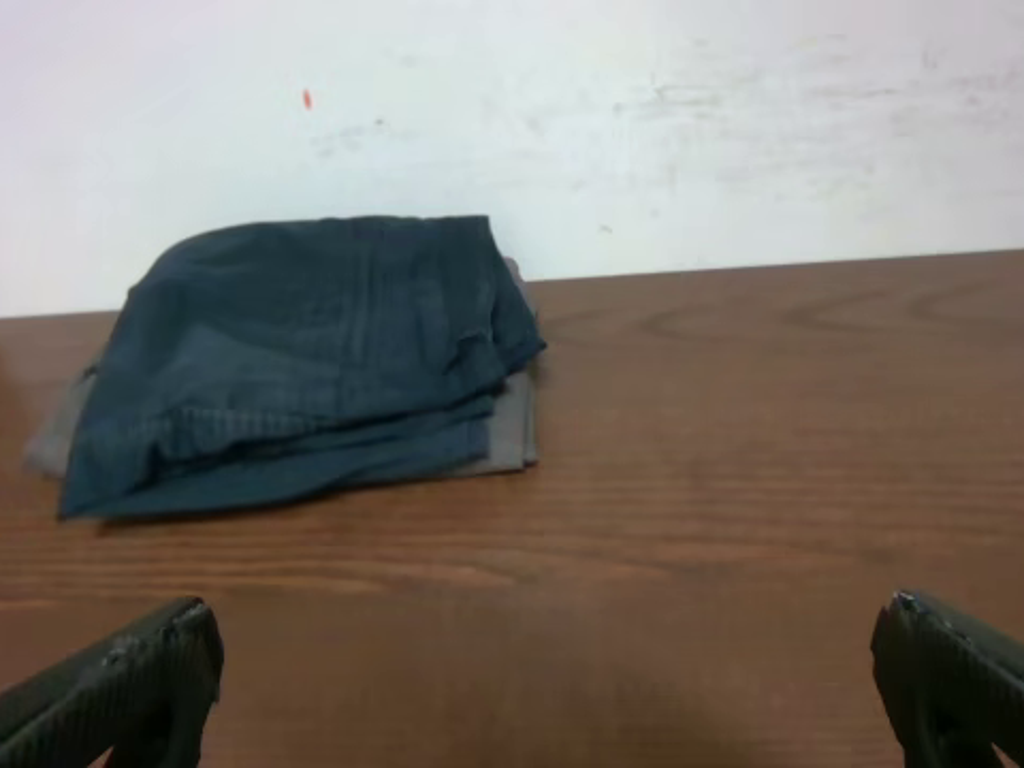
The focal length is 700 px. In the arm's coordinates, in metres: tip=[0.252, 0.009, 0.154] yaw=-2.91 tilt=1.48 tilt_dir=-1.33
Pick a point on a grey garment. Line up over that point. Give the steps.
Grey garment: at (515, 427)
Where the gripper would land: below the picture
Gap right in the picture ~ -0.027 m
Gap up in the picture ~ 0.265 m
Picture right, in the arm's axes = (cos(yaw), sin(yaw)) = (cos(-2.91), sin(-2.91)) = (-0.973, -0.230)
Picture up, in the arm's axes = (-sin(yaw), cos(yaw)) = (0.230, -0.973)
Move = gap right * picture right + gap up * picture up = -0.027 * (-0.973, -0.230) + 0.265 * (0.230, -0.973) = (0.087, -0.252) m
Target = tip + move = (0.252, 0.009) + (0.087, -0.252) = (0.339, -0.243) m
Distance to move = sqrt(0.087**2 + (-0.252)**2) = 0.267 m
Lined up already (within 0.02 m)? 0.267 >= 0.02, so no
